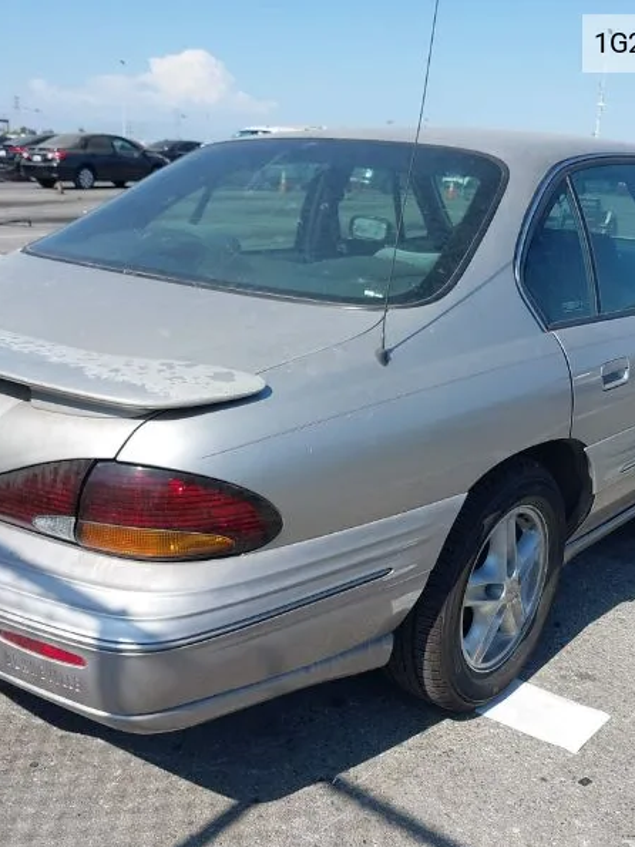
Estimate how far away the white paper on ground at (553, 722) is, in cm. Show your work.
Edge pixels: (482, 714), (609, 717)
Real size ~ 38.1 cm
Apparent size = sqrt((609 - 482)**2 + (717 - 714)**2) = 127 px
Focal length ~ 1020 px
Depth = focal length * real size / apparent size = 1020 * 38.1 / 127 = 306.0 cm
